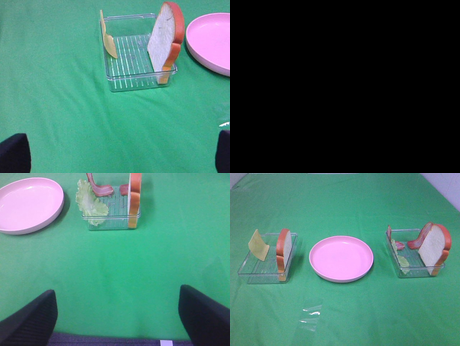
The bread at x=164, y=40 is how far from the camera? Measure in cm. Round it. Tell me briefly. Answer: 44 centimeters or so.
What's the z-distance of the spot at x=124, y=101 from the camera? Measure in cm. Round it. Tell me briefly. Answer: About 45 centimeters.
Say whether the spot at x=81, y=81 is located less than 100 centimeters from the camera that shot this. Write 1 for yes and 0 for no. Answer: 1
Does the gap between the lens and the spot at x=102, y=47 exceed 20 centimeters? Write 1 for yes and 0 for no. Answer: 1
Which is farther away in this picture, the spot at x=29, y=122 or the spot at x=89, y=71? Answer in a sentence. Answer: It's the spot at x=89, y=71.
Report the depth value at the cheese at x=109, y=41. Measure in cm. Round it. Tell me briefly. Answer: Approximately 53 centimeters.
